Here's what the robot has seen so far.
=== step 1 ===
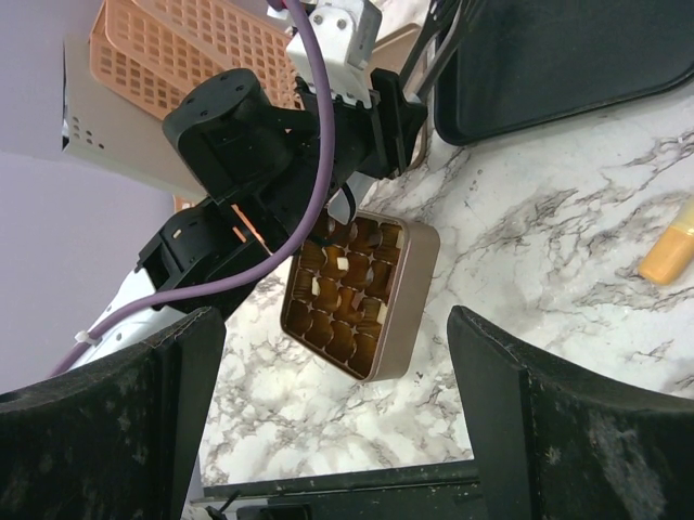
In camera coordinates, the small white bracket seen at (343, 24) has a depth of 28 cm.
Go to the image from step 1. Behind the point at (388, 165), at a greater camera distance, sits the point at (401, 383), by 11 cm.
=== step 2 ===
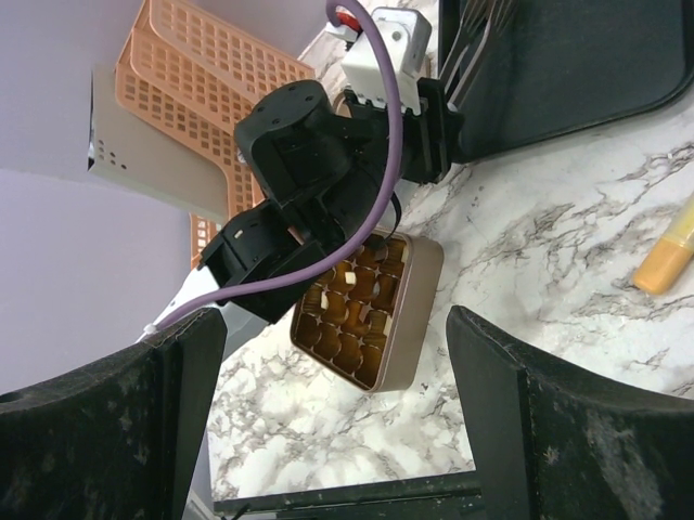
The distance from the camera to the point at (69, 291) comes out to 87 cm.
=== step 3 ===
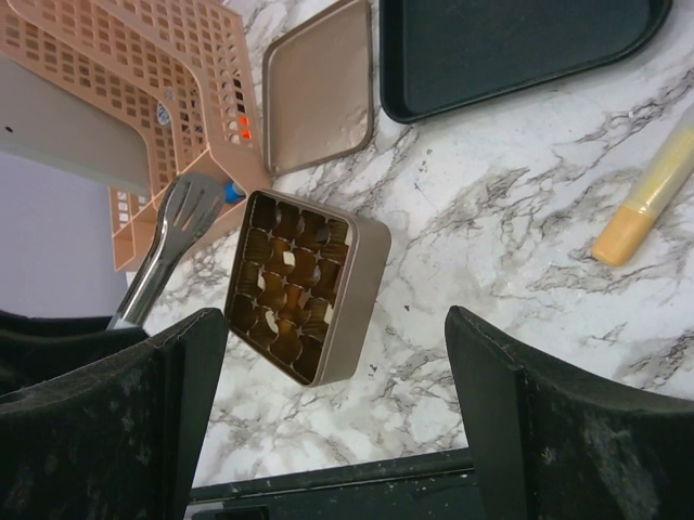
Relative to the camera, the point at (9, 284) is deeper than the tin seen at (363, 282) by 36 cm.
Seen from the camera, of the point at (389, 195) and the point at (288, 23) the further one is the point at (288, 23).
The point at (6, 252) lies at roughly 81 cm from the camera.
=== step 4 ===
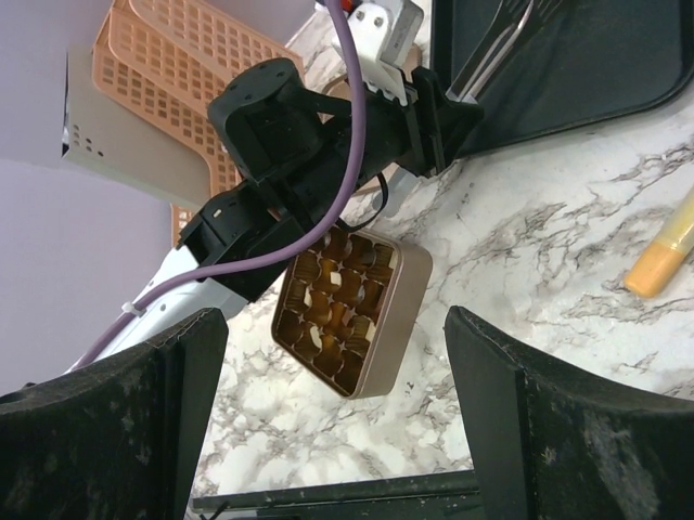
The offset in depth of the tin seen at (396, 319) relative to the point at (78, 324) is -39 cm.
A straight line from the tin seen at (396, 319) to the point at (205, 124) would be 51 cm long.
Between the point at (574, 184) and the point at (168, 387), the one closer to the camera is the point at (168, 387).
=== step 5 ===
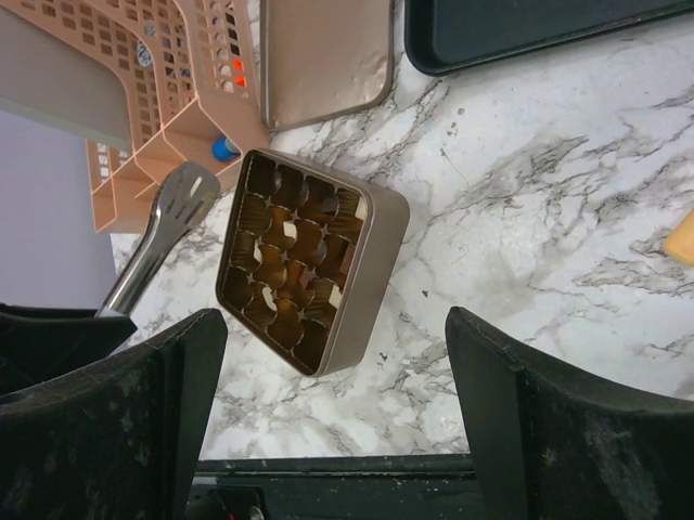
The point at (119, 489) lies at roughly 8 cm from the camera.
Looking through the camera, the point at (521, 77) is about 32 cm away.
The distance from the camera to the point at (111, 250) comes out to 87 cm.
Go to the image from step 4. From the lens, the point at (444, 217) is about 48 cm away.
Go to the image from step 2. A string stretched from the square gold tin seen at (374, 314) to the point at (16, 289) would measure 74 cm.
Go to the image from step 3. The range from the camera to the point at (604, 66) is 31 cm.
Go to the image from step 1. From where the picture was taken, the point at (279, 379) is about 67 cm away.
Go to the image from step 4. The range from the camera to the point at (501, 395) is 9 cm.
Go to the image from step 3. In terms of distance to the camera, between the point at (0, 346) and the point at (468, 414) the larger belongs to the point at (0, 346).
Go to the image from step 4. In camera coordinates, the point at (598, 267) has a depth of 36 cm.
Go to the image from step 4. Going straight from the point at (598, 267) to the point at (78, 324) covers 91 cm.
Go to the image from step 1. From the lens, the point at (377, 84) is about 33 cm away.
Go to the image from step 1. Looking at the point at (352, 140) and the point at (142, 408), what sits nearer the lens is the point at (142, 408).
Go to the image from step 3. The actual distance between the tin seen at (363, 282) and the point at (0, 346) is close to 29 cm.
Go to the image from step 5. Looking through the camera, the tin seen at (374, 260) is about 37 cm away.
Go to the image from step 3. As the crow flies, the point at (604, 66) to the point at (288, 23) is 42 cm.
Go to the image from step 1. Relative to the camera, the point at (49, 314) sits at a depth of 81 cm.
